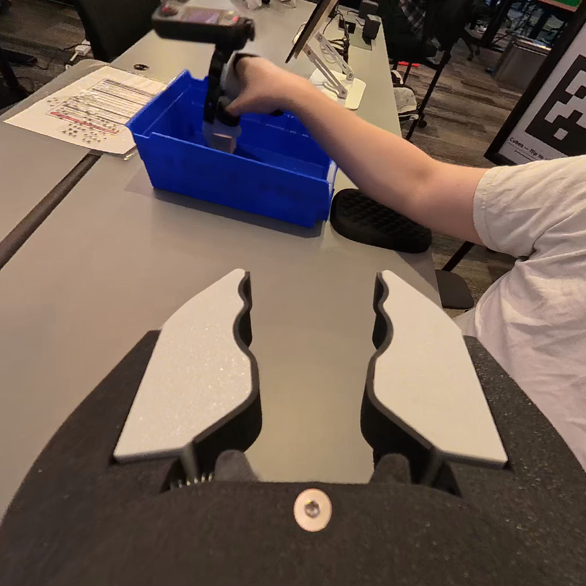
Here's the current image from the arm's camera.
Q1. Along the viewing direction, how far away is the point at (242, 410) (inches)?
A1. 2.8 inches.

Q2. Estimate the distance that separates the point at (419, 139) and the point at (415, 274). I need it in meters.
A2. That's roughly 2.232 meters.

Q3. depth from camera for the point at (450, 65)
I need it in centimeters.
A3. The camera is 341.2 centimeters from the point at (450, 65).

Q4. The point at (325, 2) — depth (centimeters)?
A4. Estimated at 65.6 centimeters.

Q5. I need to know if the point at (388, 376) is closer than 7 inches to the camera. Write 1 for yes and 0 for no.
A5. 1

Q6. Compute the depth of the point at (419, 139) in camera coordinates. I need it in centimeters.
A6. The point at (419, 139) sits about 226.7 centimeters away.

